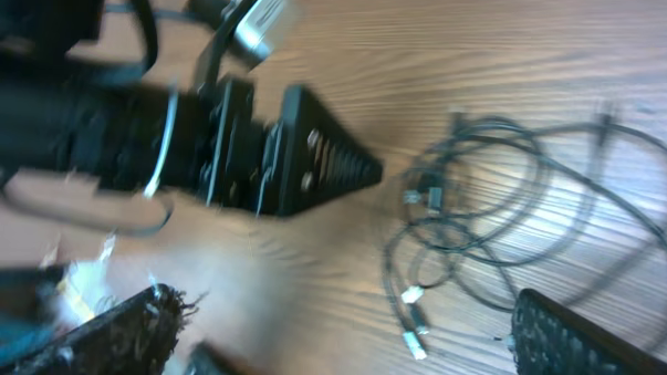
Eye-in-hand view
How far does the arm still need to advance before the fingertips are even with the small connector at [412, 340], in centimeters? Answer: 20.5 cm
The small connector at [412, 340]: left or right of the hand? Answer: right
Tell me whether the small connector at [412, 340] is above or below the gripper axis in the wrist view, and how far. (Unit: centimeters) Answer: down 25.1 cm
